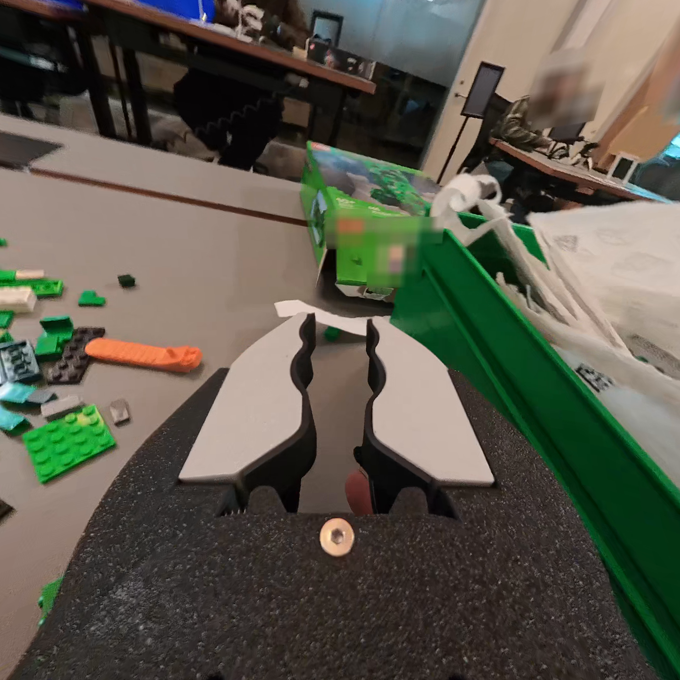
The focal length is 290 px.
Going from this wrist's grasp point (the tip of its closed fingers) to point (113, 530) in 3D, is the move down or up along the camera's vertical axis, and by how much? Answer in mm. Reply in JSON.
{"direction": "down", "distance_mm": 45}

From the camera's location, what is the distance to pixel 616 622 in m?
0.044

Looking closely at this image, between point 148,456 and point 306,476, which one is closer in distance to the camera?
point 148,456

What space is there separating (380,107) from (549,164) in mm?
2252

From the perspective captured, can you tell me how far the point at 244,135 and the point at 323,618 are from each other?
2113 mm

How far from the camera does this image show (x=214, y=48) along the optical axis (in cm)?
119.7

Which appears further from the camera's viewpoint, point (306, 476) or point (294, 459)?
point (306, 476)

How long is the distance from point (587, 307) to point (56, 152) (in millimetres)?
608

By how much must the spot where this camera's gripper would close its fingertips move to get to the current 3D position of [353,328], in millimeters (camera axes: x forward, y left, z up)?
(128, -13, 1)

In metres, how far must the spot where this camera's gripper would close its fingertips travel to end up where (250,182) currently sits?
0.451

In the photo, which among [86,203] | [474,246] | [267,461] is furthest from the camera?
[86,203]

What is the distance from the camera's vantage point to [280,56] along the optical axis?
1.159 meters

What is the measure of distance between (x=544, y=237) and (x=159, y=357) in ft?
0.823

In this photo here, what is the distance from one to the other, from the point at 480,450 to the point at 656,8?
5.343 metres

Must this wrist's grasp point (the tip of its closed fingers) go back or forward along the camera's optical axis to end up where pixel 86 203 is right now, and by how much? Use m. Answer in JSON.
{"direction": "forward", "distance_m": 0.180}

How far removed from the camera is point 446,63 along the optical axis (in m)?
2.965

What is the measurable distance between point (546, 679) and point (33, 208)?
46.4 cm

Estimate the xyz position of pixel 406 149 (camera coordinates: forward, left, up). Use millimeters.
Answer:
(3622, -843, 2421)

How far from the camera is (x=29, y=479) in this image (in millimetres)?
144

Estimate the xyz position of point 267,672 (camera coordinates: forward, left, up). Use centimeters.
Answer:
(3.7, 0.9, -4.3)

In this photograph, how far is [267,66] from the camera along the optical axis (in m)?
1.259

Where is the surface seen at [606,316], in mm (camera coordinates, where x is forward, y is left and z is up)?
(132, -123, 11)

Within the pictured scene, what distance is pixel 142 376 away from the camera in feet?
0.648

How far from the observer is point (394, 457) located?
0.067m

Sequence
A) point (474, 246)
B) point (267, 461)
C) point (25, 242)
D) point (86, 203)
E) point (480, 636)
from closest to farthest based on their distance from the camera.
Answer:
point (480, 636) → point (267, 461) → point (474, 246) → point (25, 242) → point (86, 203)

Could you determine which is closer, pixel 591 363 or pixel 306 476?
pixel 591 363

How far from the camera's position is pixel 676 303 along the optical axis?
118mm
